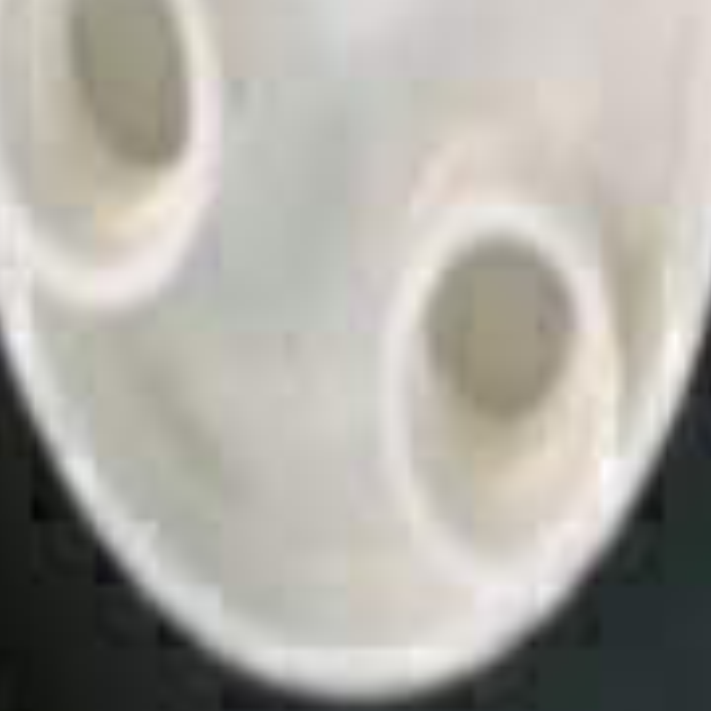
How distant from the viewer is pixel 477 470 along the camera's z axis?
181mm

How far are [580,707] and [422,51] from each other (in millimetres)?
69

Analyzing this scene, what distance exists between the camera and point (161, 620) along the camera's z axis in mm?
208

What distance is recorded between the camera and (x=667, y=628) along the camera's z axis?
0.200m

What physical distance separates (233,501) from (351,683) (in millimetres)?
27

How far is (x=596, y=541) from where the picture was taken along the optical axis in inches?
6.43

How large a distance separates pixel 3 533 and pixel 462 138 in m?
0.084

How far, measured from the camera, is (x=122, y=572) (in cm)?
20.7

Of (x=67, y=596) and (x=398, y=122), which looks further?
(x=67, y=596)

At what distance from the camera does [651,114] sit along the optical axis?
17.3 cm

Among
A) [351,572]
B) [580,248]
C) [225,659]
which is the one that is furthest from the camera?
[225,659]

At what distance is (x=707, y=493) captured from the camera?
0.642 feet

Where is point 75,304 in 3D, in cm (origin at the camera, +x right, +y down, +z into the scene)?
(-3.8, -0.4, 17.5)

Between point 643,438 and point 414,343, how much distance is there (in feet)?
0.102

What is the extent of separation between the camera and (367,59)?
0.582 ft

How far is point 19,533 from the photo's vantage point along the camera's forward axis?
20.7 centimetres

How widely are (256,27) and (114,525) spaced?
43mm

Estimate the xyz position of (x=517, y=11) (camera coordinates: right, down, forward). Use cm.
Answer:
(2.3, -2.7, 17.4)

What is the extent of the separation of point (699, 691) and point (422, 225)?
2.80 inches

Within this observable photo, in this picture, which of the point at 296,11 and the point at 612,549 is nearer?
the point at 296,11

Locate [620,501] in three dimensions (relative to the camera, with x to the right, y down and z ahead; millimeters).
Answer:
(35, 11, 162)

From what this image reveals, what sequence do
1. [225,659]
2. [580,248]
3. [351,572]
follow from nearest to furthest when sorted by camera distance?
[580,248], [351,572], [225,659]
